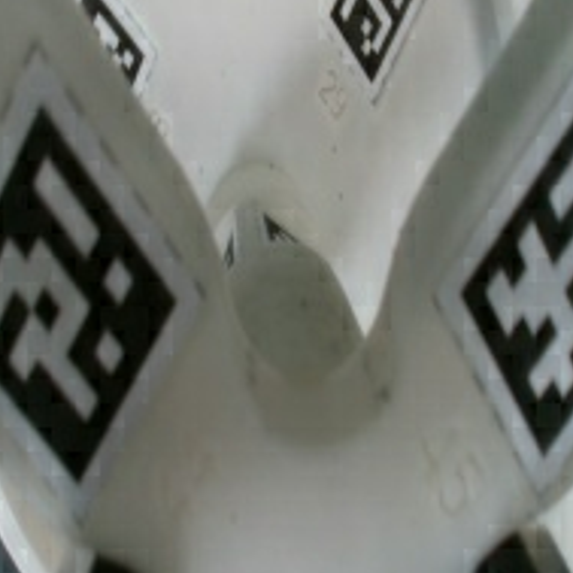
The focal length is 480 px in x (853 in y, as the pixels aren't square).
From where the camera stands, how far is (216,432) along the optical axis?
0.064 metres

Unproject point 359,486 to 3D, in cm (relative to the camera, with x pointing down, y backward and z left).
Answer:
(1.6, -6.7, -1.0)

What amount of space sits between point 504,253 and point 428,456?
1.8 centimetres

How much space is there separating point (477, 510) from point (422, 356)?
0.056 ft

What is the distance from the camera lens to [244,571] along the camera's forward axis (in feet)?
0.224

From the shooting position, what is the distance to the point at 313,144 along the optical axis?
16.9cm

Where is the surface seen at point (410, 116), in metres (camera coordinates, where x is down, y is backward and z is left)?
(-0.034, -0.172, -0.044)

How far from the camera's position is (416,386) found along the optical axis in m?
0.064

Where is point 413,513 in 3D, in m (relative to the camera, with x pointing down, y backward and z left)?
(0.018, -0.069, -0.018)

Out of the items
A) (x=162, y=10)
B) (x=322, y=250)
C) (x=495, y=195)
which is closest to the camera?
(x=495, y=195)

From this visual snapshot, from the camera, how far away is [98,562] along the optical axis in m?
0.066

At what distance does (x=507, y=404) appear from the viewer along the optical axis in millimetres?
65

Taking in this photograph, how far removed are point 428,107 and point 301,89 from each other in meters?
0.046

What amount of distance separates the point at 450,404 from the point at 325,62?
11.3 centimetres

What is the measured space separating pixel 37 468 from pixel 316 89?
0.124 metres

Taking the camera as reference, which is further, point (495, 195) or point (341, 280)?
point (341, 280)

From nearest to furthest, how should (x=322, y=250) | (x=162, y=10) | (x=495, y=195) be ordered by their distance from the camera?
(x=495, y=195), (x=162, y=10), (x=322, y=250)

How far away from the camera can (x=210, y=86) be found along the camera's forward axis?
160mm

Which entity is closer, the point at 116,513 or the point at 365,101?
the point at 116,513

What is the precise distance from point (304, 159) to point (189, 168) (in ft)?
0.132

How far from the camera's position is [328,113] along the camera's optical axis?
16.8 centimetres

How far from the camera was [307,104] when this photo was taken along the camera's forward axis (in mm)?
166
